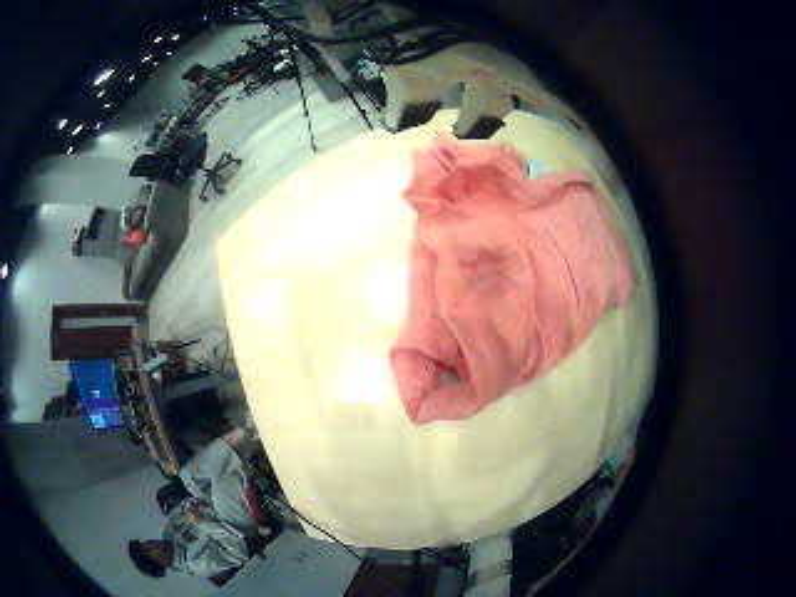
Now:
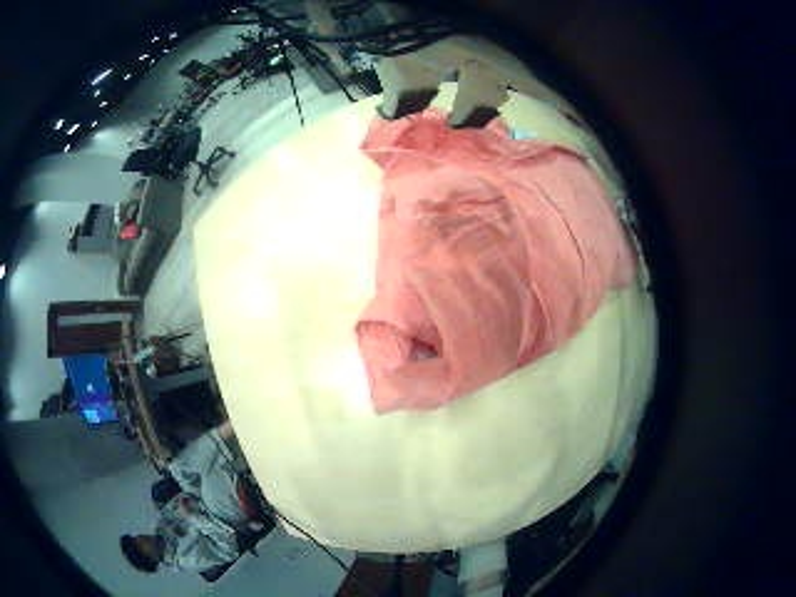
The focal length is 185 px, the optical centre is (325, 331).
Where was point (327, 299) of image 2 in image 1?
[359, 324]
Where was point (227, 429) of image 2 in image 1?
[237, 436]
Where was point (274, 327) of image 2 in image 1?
[307, 346]
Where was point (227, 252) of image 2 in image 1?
[255, 272]
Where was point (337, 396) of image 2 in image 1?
[366, 410]
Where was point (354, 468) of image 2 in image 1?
[378, 472]
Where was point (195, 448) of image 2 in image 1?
[205, 455]
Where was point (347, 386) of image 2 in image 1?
[375, 401]
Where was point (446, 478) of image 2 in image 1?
[459, 478]
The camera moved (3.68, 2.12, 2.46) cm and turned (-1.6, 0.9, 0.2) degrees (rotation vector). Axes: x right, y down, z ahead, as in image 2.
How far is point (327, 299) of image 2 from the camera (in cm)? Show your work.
Same point in image 1: (359, 324)
Lens distortion: small
Without the rotation = (359, 324) rotated by (1.6, -0.9, -0.2) degrees = (356, 319)
Parallax in x = 356 - 327 = 29 px
Pixels from centre = 356 - 325 = 31 px
Depth = (focal length * move right - pixels from centre * move ahead) / parallax = (185 * 3.68 - 31 * 2.46) / 29 = (680.8 - 76.26) / 29 = 604.54 / 29 = 20.8 cm
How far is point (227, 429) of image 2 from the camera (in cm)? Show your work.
Same point in image 1: (237, 436)
Lens distortion: too large to triangulate
Depth by eye ≈ 83.3 cm
